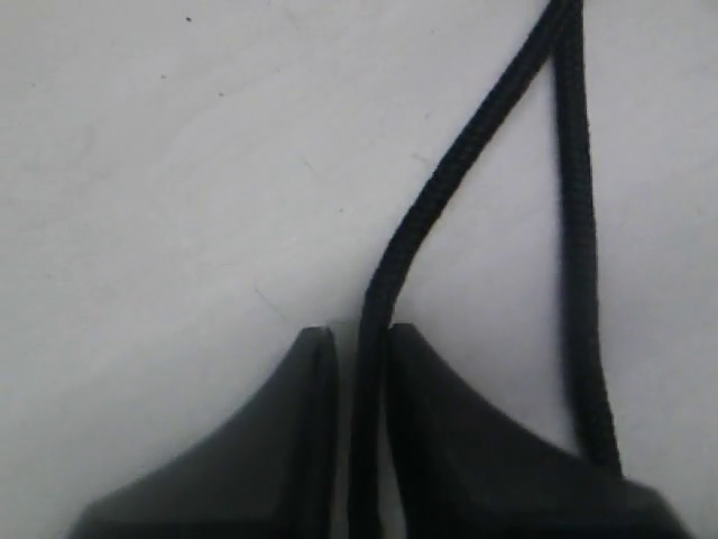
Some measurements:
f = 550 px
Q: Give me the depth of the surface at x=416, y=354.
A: 10.0 cm
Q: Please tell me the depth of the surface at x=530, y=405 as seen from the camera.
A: 12.9 cm
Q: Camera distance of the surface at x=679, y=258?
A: 13.1 cm
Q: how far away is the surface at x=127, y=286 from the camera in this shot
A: 14.4 cm
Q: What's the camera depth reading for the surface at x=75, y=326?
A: 14.4 cm
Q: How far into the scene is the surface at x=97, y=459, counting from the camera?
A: 13.7 cm
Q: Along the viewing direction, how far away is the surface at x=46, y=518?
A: 13.6 cm
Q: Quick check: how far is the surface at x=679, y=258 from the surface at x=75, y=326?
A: 15.0 cm
